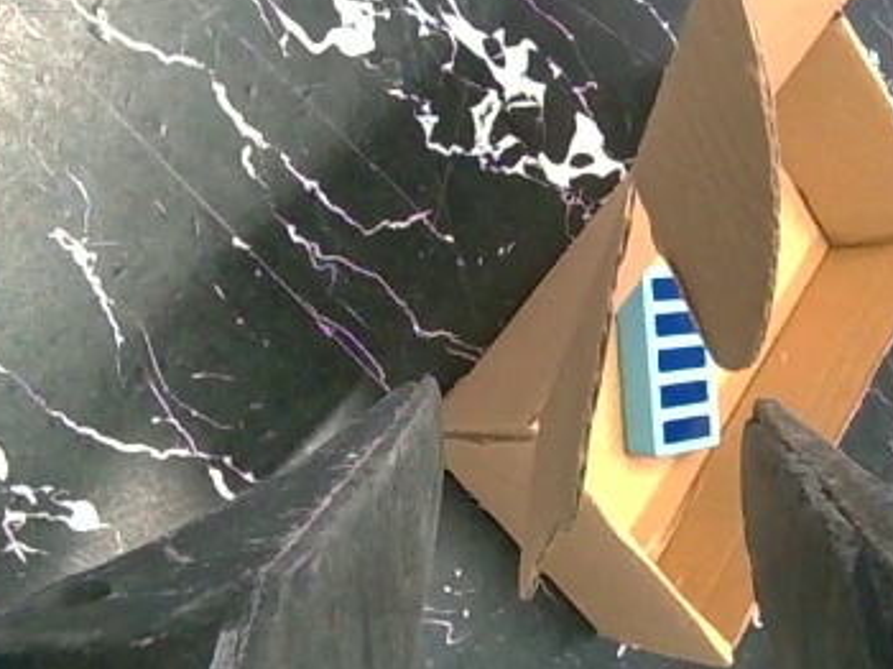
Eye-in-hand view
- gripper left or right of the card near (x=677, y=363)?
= left
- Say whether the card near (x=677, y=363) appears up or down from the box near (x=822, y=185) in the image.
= down
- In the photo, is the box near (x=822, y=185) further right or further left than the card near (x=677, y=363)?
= right
